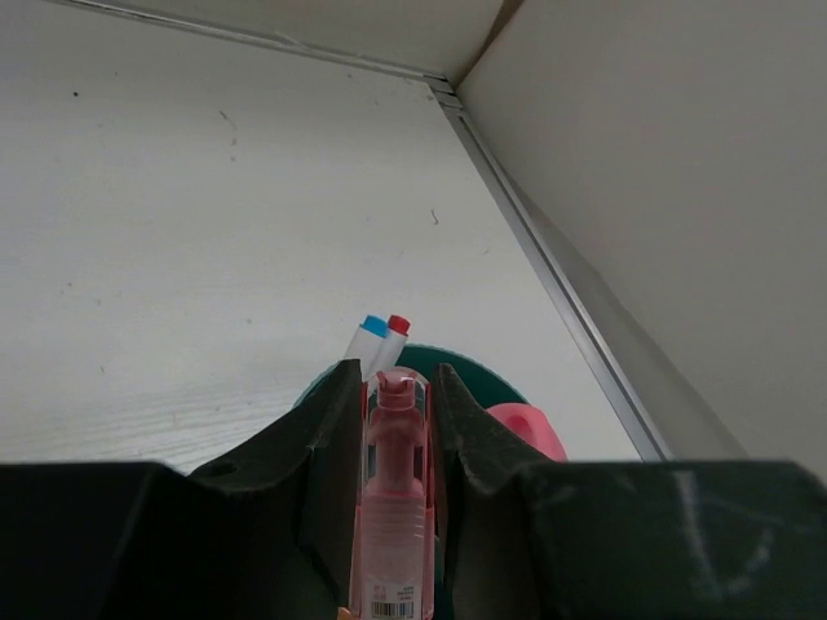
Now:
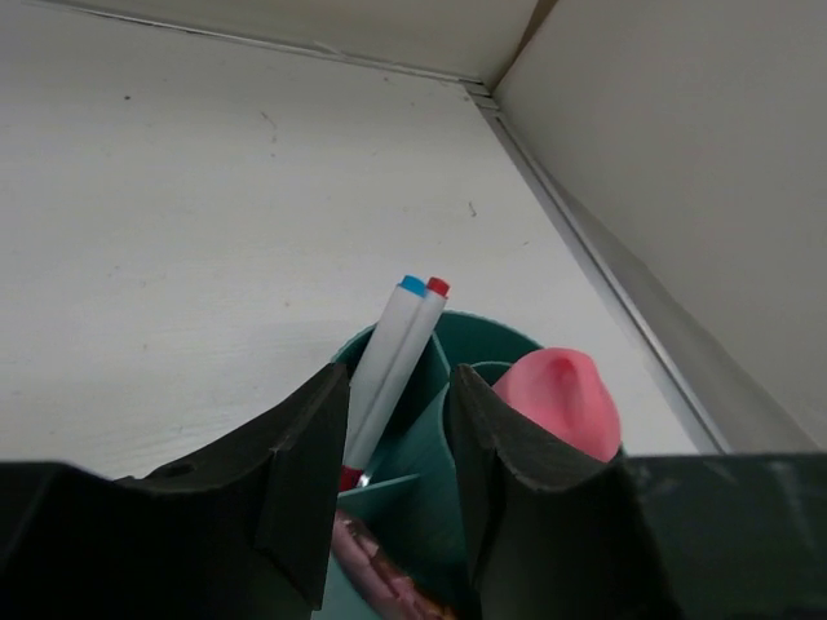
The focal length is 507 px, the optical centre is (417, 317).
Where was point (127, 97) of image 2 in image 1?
[75, 93]
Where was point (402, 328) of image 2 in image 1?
[367, 368]
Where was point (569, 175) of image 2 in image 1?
[529, 180]
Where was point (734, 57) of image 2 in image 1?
[689, 80]
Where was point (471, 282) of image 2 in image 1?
[432, 298]
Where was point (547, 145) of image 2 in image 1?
[509, 148]
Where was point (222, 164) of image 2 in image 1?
[180, 169]
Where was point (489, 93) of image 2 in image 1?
[452, 91]
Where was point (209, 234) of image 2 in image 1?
[167, 247]
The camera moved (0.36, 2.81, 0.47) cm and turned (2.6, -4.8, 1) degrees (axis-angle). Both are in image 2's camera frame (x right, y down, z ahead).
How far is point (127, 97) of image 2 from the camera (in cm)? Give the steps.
Same point in image 1: (75, 93)
Lens distortion: small
Without the rotation = (75, 93) rotated by (-2.6, 4.8, -1) degrees = (136, 136)
Disparity in y = 136 - 97 = 39 px
Pixels from centre = 136 - 317 = -181 px
Depth = (focal length * move down - pixels from centre * move ahead) / disparity = (507 * 2.81 - (-181) * 0.47) / 39 = (1424.67 - (-85.07)) / 39 = 1509.74 / 39 = 38.7 cm
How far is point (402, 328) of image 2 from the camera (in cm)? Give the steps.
Same point in image 1: (367, 368)
Lens distortion: small
Without the rotation = (367, 368) rotated by (-2.6, 4.8, -1) degrees = (411, 392)
Disparity in y = 392 - 328 = 64 px
Pixels from centre = 392 - 317 = 75 px
Depth = (focal length * move down - pixels from centre * move ahead) / disparity = (507 * 2.81 - 75 * 0.47) / 64 = (1424.67 - 35.25) / 64 = 1389.42 / 64 = 21.7 cm
